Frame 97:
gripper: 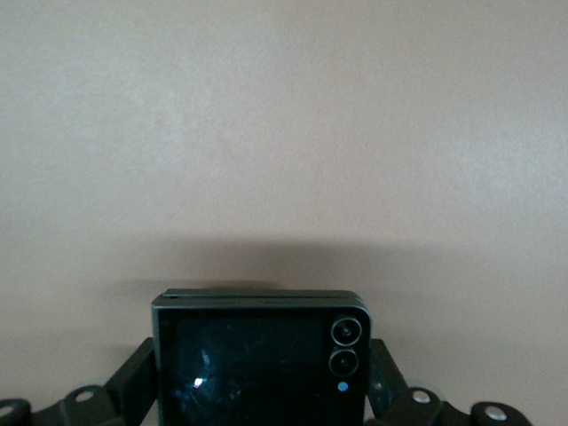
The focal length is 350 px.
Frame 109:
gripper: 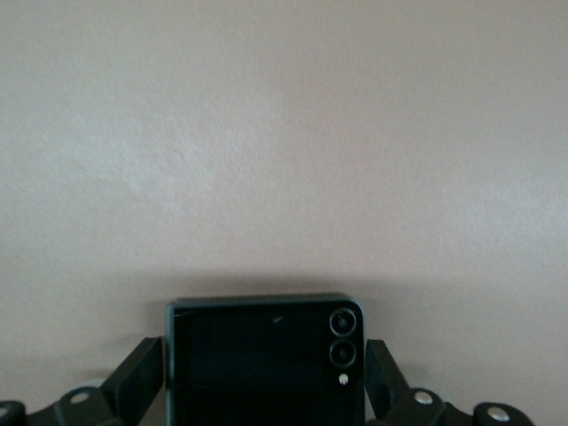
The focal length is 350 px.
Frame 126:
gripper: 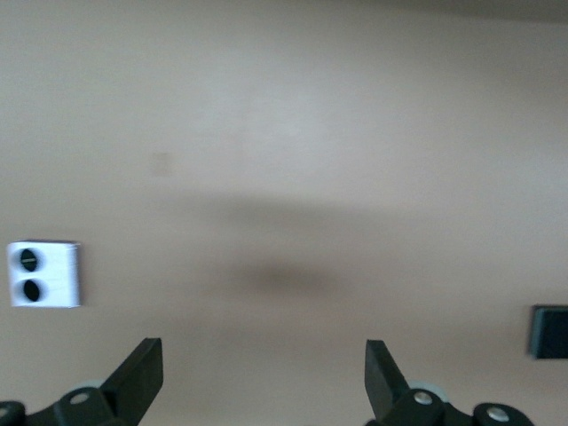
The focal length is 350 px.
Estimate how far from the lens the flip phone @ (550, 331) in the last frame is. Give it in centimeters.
around 45.7 cm
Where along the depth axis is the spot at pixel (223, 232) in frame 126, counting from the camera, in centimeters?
around 43.8 cm
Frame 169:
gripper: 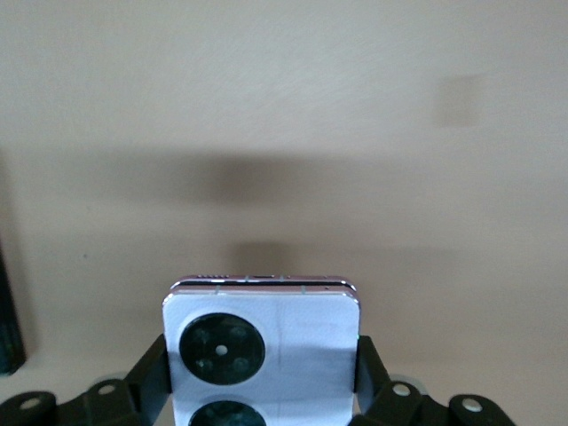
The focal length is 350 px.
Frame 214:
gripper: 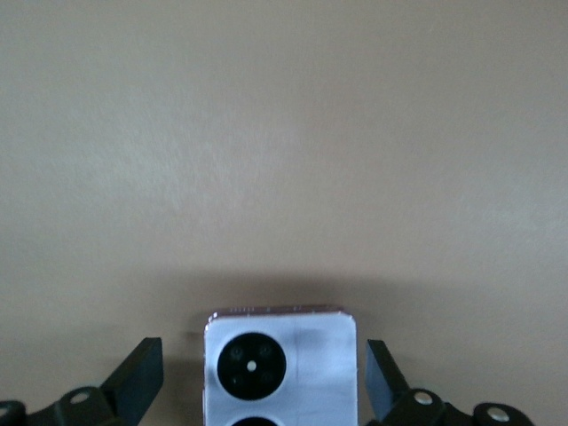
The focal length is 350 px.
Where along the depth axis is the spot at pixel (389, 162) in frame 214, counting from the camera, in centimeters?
around 18.5 cm
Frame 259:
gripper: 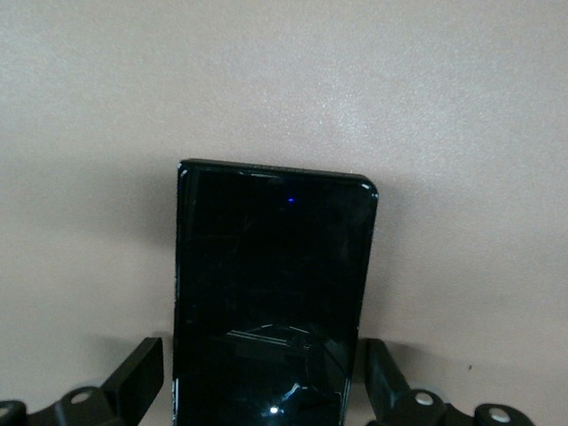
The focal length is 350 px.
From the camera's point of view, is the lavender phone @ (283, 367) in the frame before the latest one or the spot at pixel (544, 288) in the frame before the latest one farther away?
the spot at pixel (544, 288) in the frame before the latest one
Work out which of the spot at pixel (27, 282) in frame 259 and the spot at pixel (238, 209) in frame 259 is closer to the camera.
the spot at pixel (238, 209) in frame 259
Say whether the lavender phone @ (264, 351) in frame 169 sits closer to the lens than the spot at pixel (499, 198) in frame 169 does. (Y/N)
Y
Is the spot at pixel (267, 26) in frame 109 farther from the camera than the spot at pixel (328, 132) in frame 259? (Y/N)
Y
